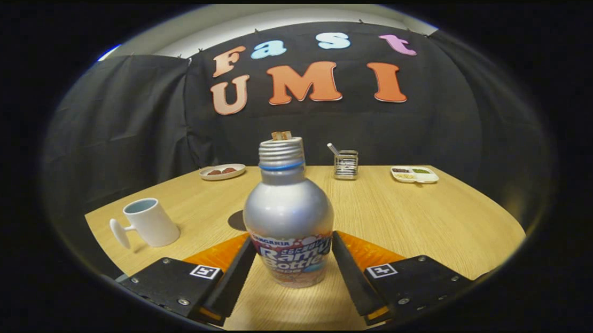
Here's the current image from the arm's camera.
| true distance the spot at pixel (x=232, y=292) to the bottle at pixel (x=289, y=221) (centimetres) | 7 |
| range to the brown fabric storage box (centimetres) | can't see any brown fabric storage box |
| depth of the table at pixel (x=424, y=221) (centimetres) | 25 |
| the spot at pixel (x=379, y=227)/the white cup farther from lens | spot at pixel (x=379, y=227) |
